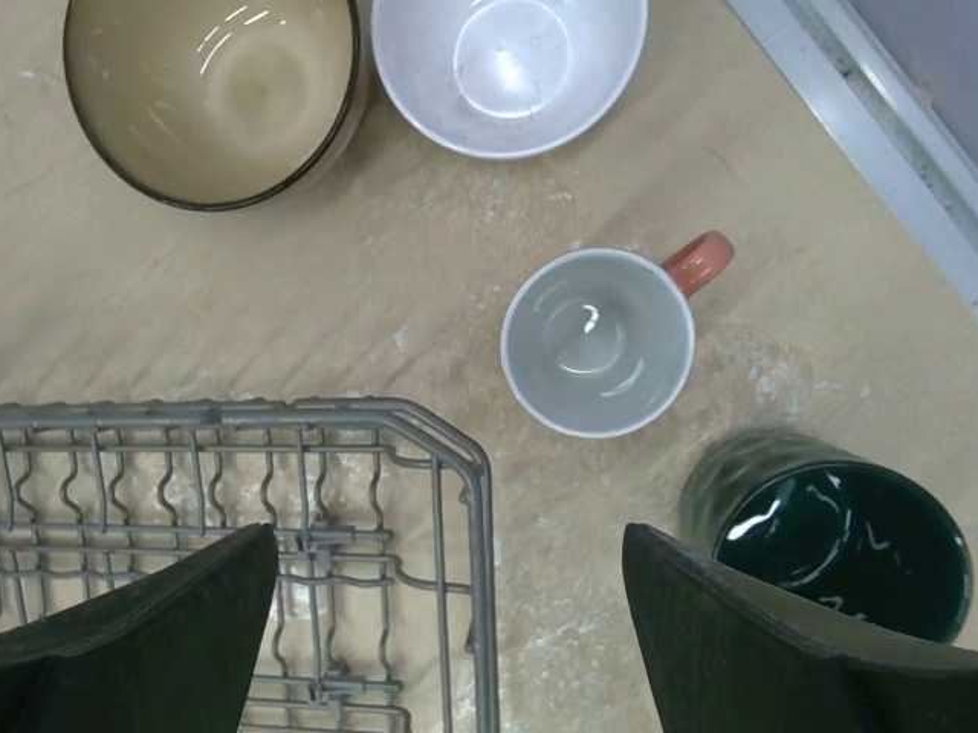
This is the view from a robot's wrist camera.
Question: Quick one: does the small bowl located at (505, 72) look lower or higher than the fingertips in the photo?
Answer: higher

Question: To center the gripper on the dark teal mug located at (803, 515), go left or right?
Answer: right

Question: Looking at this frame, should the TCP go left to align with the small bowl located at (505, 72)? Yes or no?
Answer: no

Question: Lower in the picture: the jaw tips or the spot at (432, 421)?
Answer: the jaw tips

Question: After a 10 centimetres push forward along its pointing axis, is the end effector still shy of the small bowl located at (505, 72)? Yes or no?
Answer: yes

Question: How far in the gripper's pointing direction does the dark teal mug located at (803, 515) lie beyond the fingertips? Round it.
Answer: 9 centimetres

